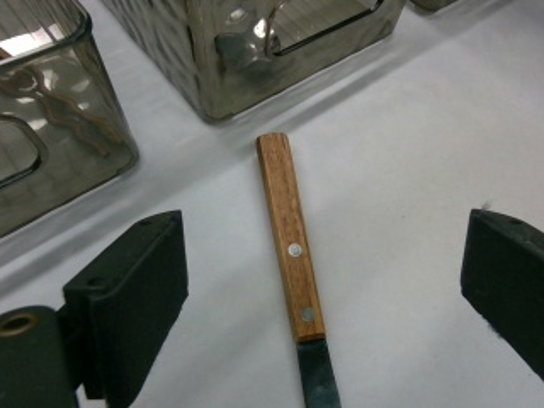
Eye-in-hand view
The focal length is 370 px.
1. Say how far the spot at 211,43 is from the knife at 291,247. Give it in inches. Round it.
Approximately 4 inches.
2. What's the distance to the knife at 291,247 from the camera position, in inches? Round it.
Approximately 6 inches.
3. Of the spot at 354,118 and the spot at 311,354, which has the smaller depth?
The spot at 311,354.
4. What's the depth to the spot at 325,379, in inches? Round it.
Approximately 6 inches.
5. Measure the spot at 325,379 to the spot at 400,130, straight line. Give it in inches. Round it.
Approximately 6 inches.
